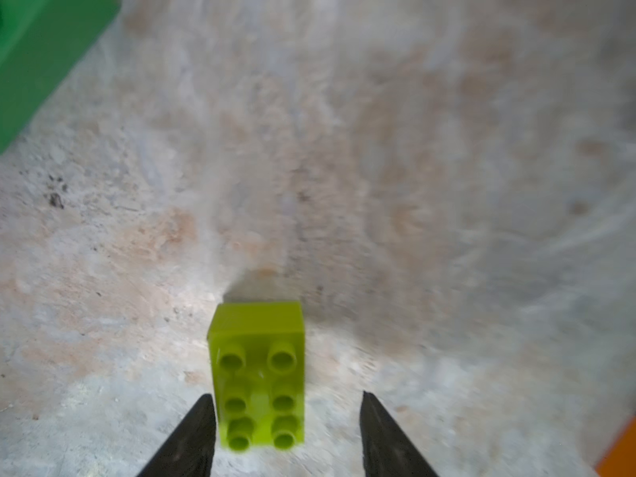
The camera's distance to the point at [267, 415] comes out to eighty-eight millimetres.
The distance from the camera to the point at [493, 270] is one hundred seven millimetres.
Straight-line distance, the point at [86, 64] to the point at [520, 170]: one hundred forty-six millimetres.
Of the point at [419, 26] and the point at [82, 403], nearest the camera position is the point at [419, 26].
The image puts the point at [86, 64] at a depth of eighty millimetres.
